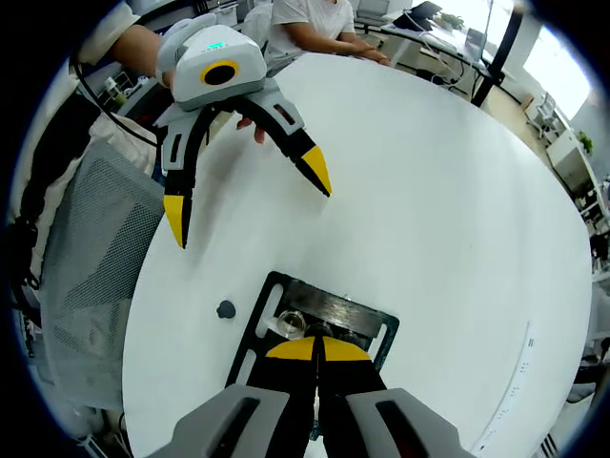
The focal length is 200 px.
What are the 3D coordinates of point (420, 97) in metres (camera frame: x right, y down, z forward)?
(0.212, -0.285, 0.281)

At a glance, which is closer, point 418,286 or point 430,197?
point 418,286

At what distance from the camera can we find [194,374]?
0.554 feet

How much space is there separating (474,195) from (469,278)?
0.400 ft

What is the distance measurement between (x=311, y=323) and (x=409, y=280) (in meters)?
0.115

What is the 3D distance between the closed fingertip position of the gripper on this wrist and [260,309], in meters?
0.082

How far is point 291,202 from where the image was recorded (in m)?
0.221

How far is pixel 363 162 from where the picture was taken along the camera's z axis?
233 millimetres

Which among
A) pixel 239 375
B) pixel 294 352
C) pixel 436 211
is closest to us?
pixel 294 352

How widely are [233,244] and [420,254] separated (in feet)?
0.672

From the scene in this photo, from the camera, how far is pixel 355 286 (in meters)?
0.192

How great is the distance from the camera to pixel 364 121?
25.6 cm

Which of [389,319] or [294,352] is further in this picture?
[389,319]

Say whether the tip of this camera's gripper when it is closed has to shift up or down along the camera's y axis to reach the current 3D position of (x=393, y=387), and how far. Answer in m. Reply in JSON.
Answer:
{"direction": "down", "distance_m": 0.091}

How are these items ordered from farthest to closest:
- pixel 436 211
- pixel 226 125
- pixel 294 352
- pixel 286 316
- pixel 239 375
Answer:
pixel 226 125 > pixel 436 211 > pixel 239 375 > pixel 286 316 > pixel 294 352

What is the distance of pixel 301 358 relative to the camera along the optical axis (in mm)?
83

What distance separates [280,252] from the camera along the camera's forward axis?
20.6 centimetres

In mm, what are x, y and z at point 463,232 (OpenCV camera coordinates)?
(188, -12, 202)

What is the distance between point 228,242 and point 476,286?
0.299m

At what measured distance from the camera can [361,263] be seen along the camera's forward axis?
19.8 cm

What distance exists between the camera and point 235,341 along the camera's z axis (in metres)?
0.181

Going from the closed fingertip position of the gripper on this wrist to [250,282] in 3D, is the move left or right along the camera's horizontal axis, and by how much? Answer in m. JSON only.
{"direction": "left", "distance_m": 0.069}

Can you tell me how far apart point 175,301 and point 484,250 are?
1.292 ft

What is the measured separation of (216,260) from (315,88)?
329 millimetres

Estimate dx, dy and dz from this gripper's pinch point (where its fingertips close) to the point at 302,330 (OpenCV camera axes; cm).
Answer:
(-1.2, 0.3, 1.2)

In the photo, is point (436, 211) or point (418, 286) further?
point (436, 211)

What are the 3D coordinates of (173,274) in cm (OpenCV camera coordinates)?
(-17.2, 4.0, 20.4)
